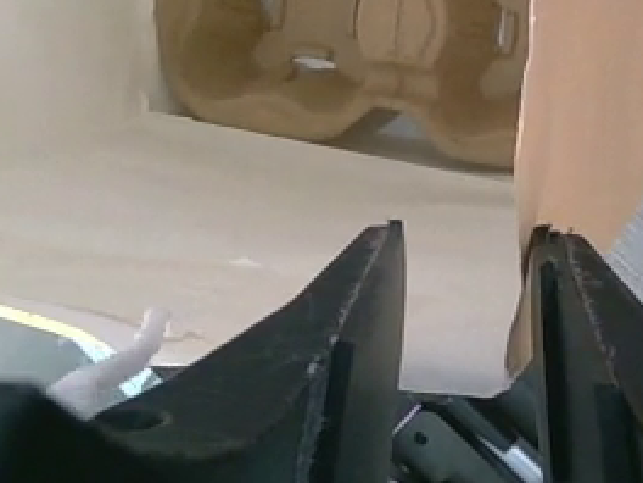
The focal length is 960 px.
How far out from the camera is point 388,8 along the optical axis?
0.373 m

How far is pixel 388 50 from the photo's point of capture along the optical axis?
37.7cm

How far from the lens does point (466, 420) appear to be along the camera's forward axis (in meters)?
0.447

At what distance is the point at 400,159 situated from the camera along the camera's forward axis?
389mm

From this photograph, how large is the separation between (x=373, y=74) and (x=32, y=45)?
0.127m

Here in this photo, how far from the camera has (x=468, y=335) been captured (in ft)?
0.546

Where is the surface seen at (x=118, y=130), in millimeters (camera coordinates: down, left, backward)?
(-43, 76, -380)

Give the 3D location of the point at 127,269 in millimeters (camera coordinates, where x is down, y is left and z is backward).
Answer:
(6, 41, -219)

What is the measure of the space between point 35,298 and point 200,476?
0.154 meters

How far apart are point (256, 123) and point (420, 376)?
0.254 metres

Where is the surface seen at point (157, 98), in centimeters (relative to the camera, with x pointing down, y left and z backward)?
(-6.1, 6.8, -41.7)

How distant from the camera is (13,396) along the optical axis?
0.039 metres

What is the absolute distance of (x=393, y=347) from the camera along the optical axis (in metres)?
0.127

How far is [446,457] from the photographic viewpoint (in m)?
0.445

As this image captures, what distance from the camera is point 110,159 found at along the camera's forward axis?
1.103 feet
